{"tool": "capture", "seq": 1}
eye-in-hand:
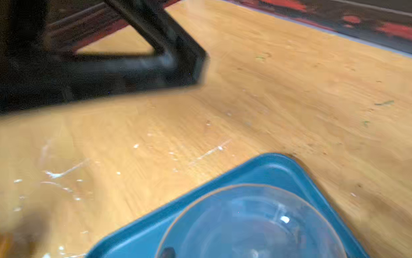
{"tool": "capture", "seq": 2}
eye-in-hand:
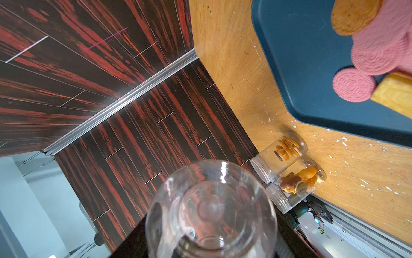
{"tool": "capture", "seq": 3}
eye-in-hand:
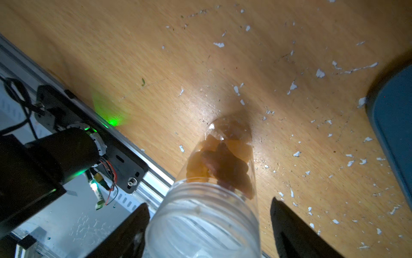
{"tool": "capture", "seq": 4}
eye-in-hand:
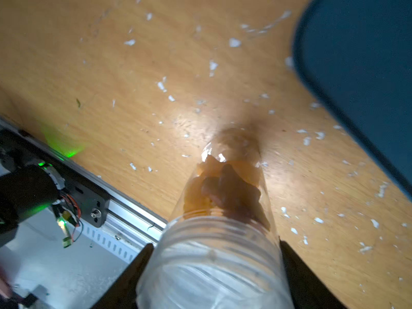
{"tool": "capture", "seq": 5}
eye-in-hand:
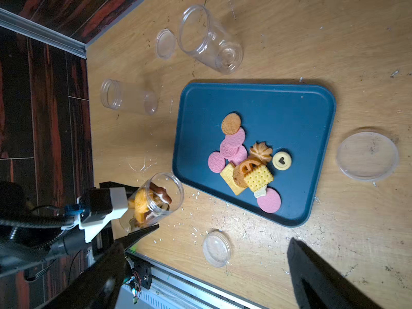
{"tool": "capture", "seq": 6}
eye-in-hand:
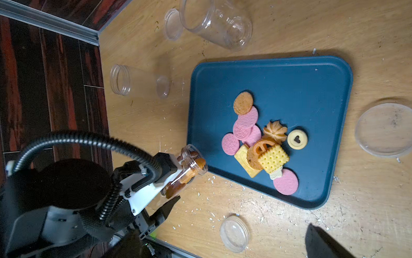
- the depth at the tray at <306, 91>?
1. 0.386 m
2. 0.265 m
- 2.
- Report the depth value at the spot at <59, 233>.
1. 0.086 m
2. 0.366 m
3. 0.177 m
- 3.
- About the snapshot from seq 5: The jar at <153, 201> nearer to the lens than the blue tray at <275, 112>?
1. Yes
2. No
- 1.
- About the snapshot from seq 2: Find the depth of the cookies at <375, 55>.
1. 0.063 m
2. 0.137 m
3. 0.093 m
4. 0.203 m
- 2.
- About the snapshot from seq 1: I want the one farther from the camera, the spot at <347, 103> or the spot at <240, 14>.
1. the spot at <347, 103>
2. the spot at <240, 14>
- 2.
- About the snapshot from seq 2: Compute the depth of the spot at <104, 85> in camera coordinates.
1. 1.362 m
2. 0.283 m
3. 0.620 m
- 3.
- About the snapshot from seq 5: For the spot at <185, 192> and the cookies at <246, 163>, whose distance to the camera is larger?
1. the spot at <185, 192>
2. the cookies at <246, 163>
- 1.
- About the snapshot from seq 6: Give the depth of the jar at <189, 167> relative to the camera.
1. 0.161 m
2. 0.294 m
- 2.
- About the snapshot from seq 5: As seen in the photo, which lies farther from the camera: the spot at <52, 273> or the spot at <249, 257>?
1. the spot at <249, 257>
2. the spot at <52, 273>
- 2.
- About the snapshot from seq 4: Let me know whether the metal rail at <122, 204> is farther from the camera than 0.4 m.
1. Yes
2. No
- 2.
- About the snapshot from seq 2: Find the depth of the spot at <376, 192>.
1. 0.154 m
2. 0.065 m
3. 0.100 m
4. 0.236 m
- 4.
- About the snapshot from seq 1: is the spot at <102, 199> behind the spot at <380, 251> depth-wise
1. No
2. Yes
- 2.
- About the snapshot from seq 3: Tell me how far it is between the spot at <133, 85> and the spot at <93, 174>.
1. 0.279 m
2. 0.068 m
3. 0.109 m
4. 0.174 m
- 4.
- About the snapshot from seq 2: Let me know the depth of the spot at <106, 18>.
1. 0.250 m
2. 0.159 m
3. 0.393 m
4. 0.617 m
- 3.
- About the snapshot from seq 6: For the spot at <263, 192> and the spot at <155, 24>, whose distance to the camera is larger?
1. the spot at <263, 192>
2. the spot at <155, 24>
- 2.
